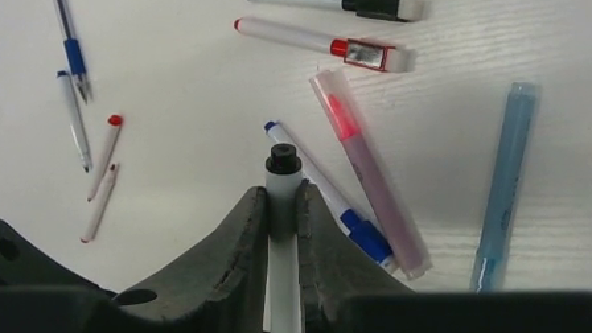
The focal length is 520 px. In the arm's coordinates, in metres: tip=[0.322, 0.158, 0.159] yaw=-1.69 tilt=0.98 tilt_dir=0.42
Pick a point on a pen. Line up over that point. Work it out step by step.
Pen: pixel (492, 251)
Going straight down, the gripper lands at: (455, 149)
Gap right in the picture ~ 0.018 m
Gap up in the picture ~ -0.046 m
Picture right, in the arm's axes = (cos(yaw), sin(yaw)) = (cos(-1.69), sin(-1.69)) = (-0.119, -0.993)
Picture up, in the arm's axes = (-sin(yaw), cos(yaw)) = (0.993, -0.119)
Move = gap right * picture right + gap up * picture up = 0.018 * (-0.119, -0.993) + (-0.046) * (0.993, -0.119) = (-0.048, -0.012) m
Target = tip + move = (0.322, 0.158) + (-0.048, -0.012) = (0.274, 0.146) m
Length of the move = sqrt((-0.048)**2 + (-0.012)**2) = 0.049 m
Lined up already (within 0.02 m)? 0.049 >= 0.02, so no
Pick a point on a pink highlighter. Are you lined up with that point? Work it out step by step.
Pink highlighter: pixel (331, 86)
Going straight down, the gripper lands at: (455, 149)
Gap right in the picture ~ -0.067 m
Gap up in the picture ~ 0.031 m
Picture right, in the arm's axes = (cos(yaw), sin(yaw)) = (cos(-1.69), sin(-1.69)) = (-0.119, -0.993)
Picture up, in the arm's axes = (-sin(yaw), cos(yaw)) = (0.993, -0.119)
Move = gap right * picture right + gap up * picture up = -0.067 * (-0.119, -0.993) + 0.031 * (0.993, -0.119) = (0.039, 0.063) m
Target = tip + move = (0.322, 0.158) + (0.039, 0.063) = (0.361, 0.221) m
Length of the move = sqrt(0.039**2 + 0.063**2) = 0.074 m
Lined up (within 0.02 m)? 0.074 >= 0.02, so no
